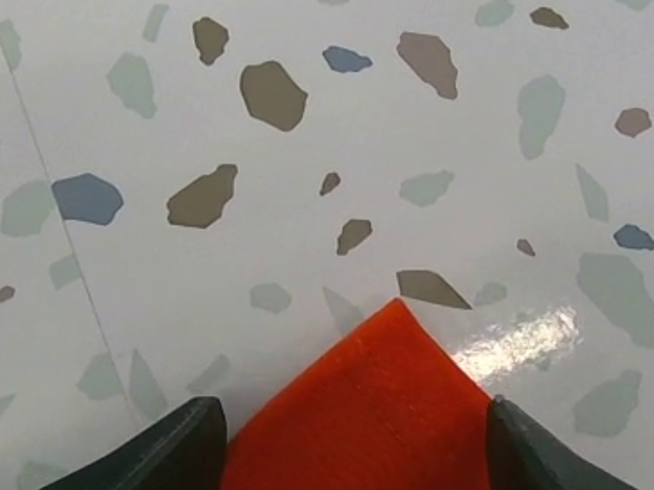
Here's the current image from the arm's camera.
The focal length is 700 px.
(1) Let me know the depth of the point at (435,368).
Solution: 0.156 m
(2) Tell me the distance between the camera and the point at (402,238).
Solution: 0.167 m
(3) distance from camera to the point at (301,368)?
Solution: 0.157 m
(4) What is the distance between the camera and the point at (370,103)?
Solution: 0.176 m
